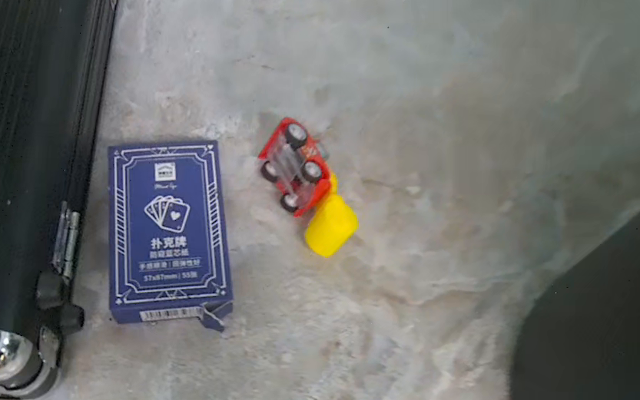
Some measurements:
the blue card box at pixel (x=169, y=232) camera distance	254 millimetres.
viewer distance to the spot at (x=265, y=227)	287 millimetres.
farther from lens, the spot at (x=391, y=240) or the spot at (x=497, y=18)	The spot at (x=497, y=18).
depth of the spot at (x=316, y=210)	291 millimetres.
